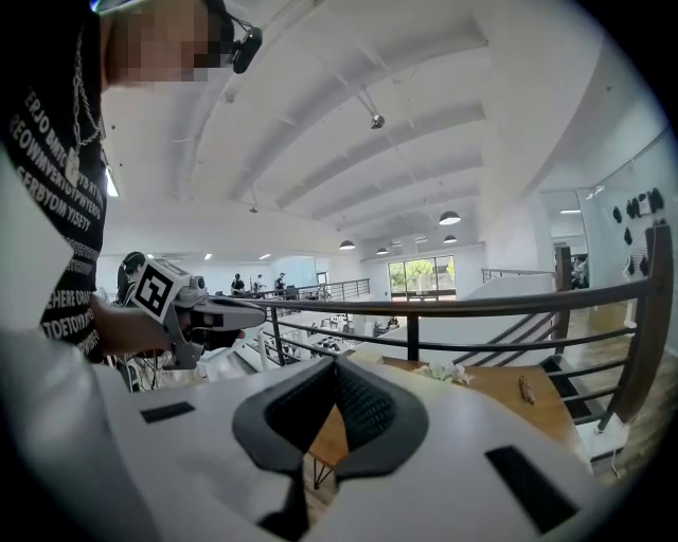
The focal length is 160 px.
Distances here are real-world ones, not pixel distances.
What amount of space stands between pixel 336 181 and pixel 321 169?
607 millimetres

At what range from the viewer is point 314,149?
8.934 ft

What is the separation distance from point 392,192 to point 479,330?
13.203 feet

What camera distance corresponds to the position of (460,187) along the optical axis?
153.59 inches

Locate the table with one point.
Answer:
(507, 399)

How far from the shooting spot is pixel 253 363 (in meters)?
1.968

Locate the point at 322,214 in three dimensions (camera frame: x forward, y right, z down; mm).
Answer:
(5476, -589, -2203)

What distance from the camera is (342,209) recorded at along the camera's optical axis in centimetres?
506.5

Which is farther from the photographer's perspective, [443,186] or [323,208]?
[323,208]

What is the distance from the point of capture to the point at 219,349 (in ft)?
3.181

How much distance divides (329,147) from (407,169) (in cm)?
209.6

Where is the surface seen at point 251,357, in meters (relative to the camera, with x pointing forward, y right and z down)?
(2.146, -1.353, 1.258)

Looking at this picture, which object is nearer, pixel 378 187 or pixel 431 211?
pixel 378 187

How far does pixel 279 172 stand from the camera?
10.618ft

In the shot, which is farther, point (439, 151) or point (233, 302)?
point (439, 151)

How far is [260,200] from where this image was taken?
423.3 centimetres

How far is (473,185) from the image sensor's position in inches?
144.83

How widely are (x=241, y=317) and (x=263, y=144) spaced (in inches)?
134.05
